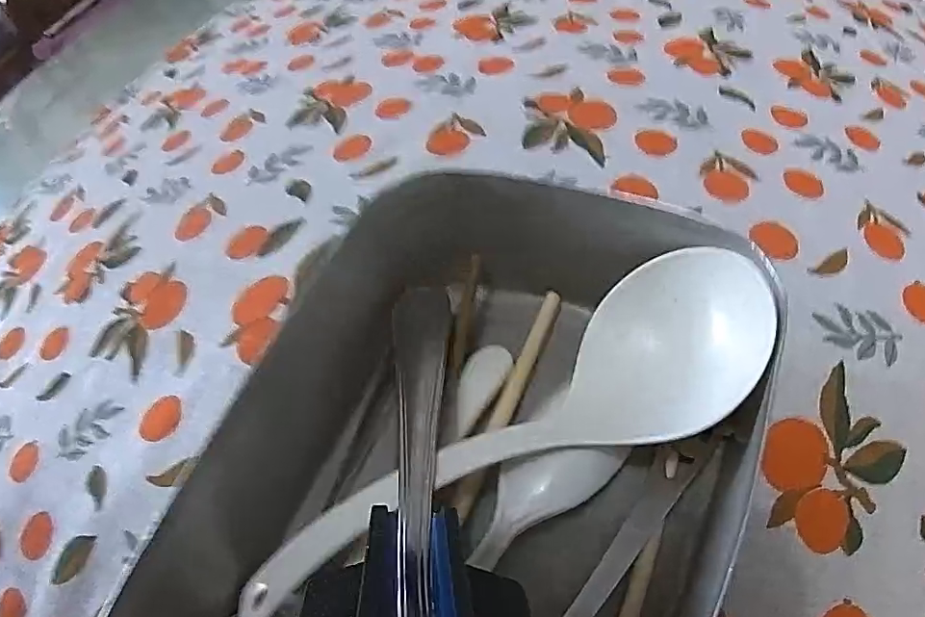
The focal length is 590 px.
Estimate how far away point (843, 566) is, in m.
0.135
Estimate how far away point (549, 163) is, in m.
0.249
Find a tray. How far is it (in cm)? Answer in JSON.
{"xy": [283, 443], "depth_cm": 16.8}
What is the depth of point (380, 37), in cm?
35.8
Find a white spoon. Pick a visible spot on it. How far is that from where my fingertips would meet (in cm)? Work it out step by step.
Where the fingertips would meet: pixel (416, 545), depth ≈ 12.9 cm
White spoon: pixel (540, 486), depth ≈ 15.6 cm
Ahead = object depth - fingertip depth = 15.6 - 12.9 = 2.7 cm
Right of the fingertips ≈ 3.4 cm
Down from the fingertips ≈ -0.8 cm
Distance = √(ahead² + right² + down²) = √(2.7² + 3.4² + (-0.8)²) = 4.4 cm
